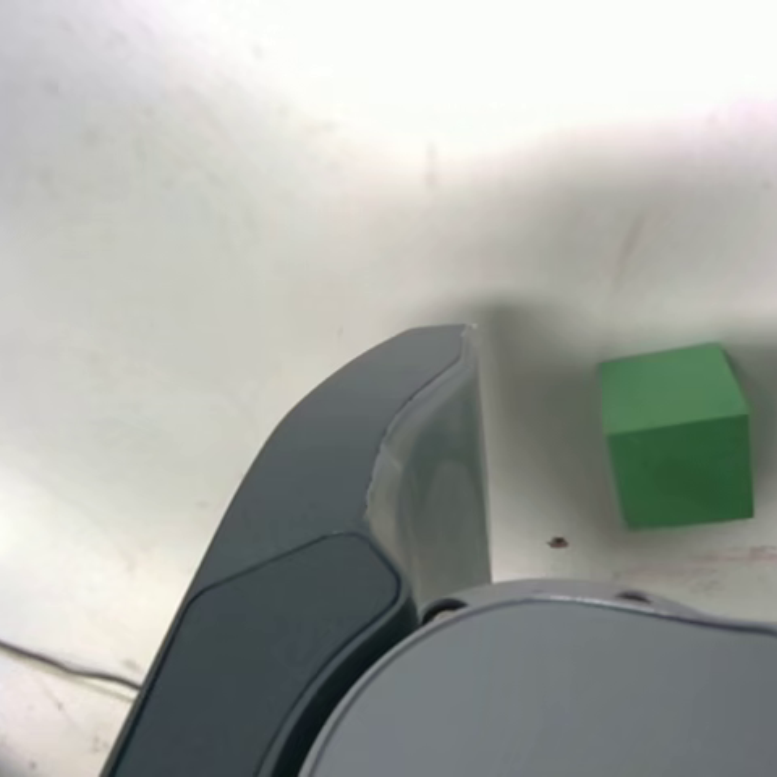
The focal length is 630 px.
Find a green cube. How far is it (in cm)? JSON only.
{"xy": [675, 413], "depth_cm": 17.5}
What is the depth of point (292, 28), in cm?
16.4
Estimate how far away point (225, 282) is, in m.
0.206
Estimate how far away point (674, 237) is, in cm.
18.1
